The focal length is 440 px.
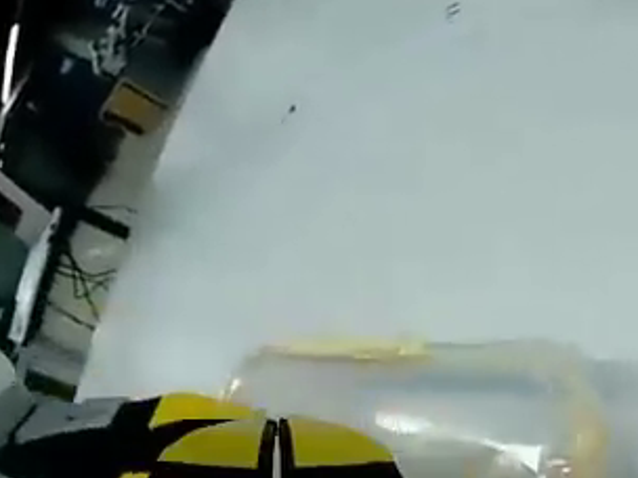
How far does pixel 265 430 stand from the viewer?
10.4cm

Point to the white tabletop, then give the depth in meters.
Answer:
(586, 93), 0.207 meters

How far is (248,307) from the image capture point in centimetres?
37.9

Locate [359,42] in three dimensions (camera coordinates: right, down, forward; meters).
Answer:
(0.046, -0.203, 0.430)

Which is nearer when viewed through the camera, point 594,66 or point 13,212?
point 594,66

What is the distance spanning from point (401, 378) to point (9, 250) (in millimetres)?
5670

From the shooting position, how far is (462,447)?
7.36 inches

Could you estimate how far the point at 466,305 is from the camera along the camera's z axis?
22.3 centimetres

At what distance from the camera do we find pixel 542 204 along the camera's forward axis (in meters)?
0.209

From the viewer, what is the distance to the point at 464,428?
0.627 feet

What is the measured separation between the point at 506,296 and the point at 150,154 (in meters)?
5.100

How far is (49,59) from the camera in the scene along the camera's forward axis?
4588mm

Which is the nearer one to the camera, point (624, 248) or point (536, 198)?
point (624, 248)

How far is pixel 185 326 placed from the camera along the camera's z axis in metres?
0.460

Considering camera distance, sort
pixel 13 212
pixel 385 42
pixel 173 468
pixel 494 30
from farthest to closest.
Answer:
pixel 13 212, pixel 385 42, pixel 494 30, pixel 173 468

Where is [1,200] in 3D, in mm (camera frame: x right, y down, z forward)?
(-685, -81, 781)

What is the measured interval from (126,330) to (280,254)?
36.3 centimetres

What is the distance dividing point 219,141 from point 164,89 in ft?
16.163
